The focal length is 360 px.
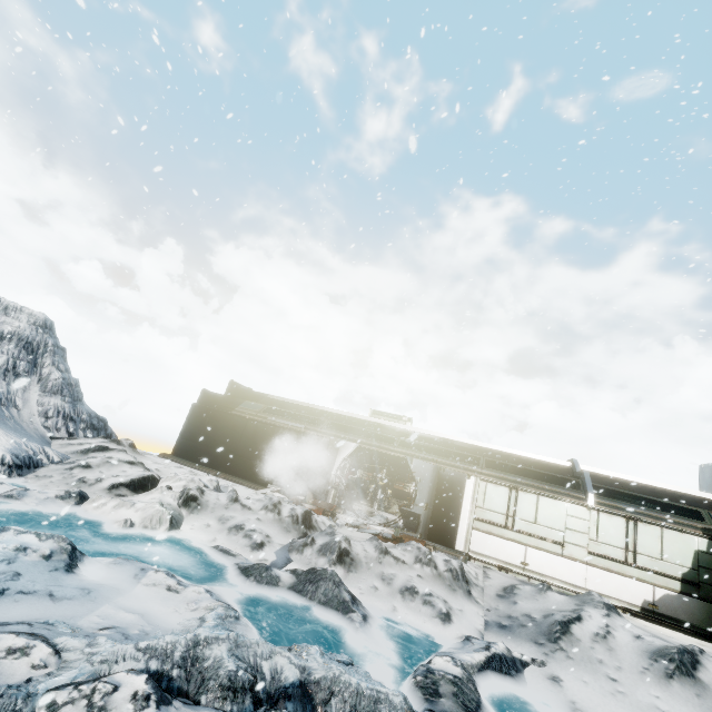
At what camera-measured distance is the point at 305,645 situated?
5.03m

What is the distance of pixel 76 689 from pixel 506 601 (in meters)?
10.1

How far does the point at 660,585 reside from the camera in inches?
433

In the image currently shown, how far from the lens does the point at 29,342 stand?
50.1 feet

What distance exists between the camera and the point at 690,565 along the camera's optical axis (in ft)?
36.0

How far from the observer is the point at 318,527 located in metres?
11.8

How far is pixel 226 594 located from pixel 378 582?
13.0ft

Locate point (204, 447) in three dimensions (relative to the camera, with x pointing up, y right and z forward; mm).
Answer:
(-4496, -7438, 17438)

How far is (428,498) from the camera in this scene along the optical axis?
44.9ft

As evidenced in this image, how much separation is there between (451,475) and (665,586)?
6.97 m

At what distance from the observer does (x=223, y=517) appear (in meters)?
10.4

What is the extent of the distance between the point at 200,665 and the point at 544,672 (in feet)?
22.6

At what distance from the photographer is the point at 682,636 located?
10.2 meters

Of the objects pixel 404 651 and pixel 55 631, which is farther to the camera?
pixel 404 651

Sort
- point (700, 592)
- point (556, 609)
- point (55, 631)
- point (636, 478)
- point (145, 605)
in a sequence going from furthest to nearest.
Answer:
point (636, 478)
point (700, 592)
point (556, 609)
point (145, 605)
point (55, 631)

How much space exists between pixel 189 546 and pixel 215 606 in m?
3.83

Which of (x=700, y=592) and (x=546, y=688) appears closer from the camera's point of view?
(x=546, y=688)

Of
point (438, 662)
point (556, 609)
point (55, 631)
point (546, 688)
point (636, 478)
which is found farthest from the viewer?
point (636, 478)

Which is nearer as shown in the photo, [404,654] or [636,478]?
[404,654]

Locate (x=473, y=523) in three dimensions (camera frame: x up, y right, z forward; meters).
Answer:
(-6.14, 4.30, 13.05)

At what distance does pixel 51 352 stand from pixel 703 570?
2588 centimetres

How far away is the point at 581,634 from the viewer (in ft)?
26.6

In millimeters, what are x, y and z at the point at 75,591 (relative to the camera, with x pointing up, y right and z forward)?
(-3400, -4059, 5145)
